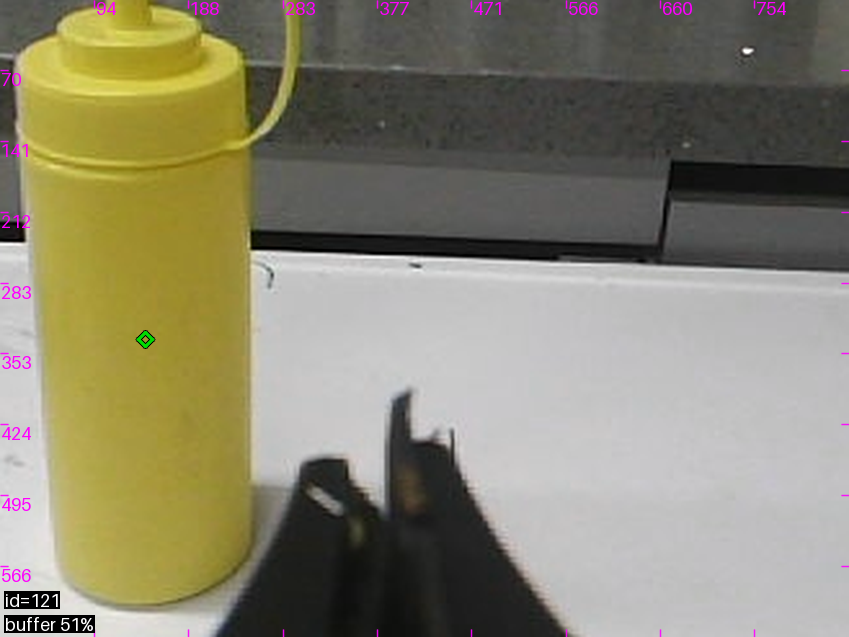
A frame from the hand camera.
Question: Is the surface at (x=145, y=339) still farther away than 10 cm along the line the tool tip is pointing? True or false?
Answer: true

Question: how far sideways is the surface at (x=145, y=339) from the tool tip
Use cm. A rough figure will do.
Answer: left: 6 cm

